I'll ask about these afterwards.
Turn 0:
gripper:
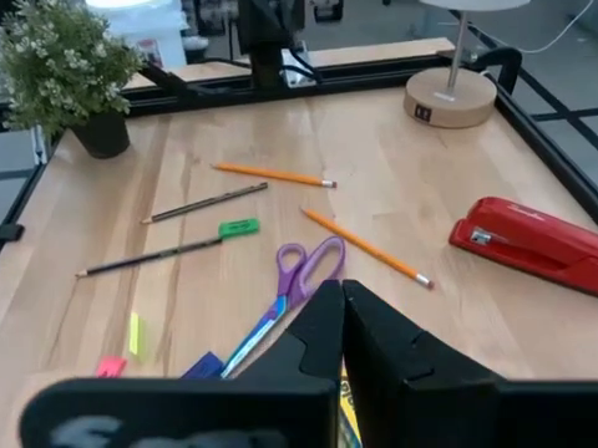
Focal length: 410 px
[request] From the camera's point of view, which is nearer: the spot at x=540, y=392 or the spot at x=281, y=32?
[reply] spot at x=540, y=392
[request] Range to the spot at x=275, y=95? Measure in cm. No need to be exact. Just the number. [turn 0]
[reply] 71
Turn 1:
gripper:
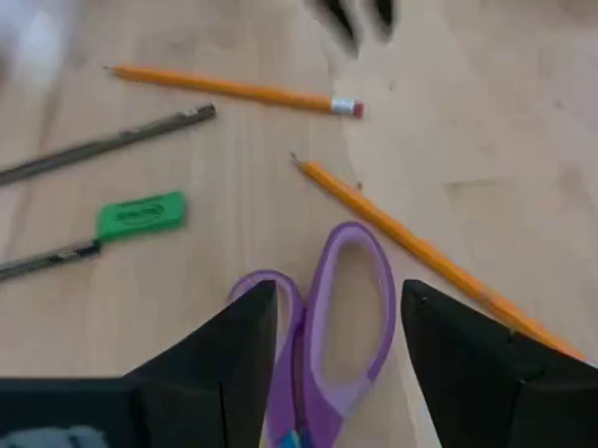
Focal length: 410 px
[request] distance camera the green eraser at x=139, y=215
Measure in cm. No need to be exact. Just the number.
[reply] 22
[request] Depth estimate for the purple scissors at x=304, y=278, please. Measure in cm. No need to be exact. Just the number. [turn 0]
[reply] 44
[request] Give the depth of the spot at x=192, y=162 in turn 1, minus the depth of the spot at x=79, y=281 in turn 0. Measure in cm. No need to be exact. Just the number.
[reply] -22
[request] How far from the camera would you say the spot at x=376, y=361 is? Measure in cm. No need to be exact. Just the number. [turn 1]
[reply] 17
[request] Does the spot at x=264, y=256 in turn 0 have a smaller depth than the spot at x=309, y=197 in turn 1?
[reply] no
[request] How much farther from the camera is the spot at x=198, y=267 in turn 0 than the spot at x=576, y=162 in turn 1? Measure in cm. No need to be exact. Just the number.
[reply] 25
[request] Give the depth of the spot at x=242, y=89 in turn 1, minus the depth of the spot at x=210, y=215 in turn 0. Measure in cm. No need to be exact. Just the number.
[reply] -26
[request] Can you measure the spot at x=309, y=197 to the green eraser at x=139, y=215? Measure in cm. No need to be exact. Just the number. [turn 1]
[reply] 9
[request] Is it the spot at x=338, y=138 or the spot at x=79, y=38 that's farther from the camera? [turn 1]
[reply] spot at x=79, y=38
